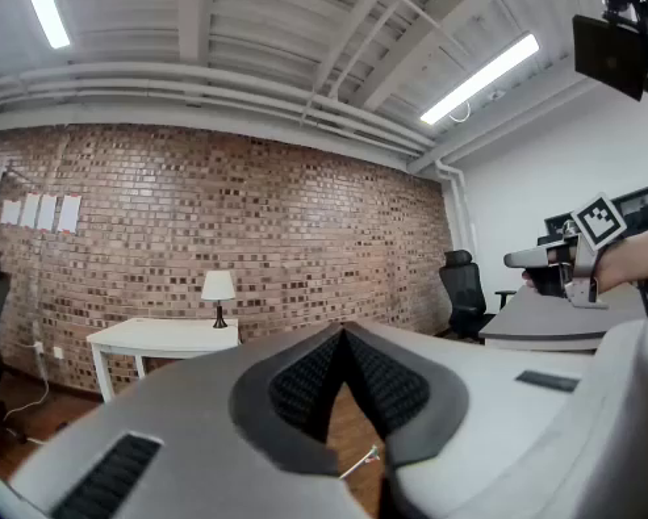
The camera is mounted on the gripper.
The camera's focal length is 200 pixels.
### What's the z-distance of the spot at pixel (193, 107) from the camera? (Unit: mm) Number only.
1323

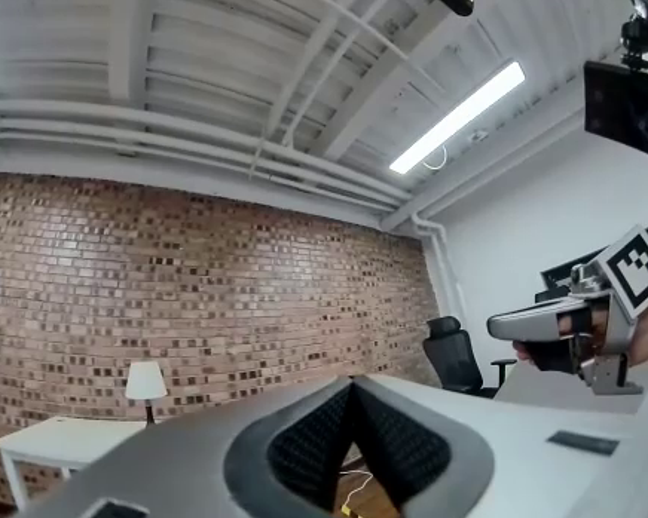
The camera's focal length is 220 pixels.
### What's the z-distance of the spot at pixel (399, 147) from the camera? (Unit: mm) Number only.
2147

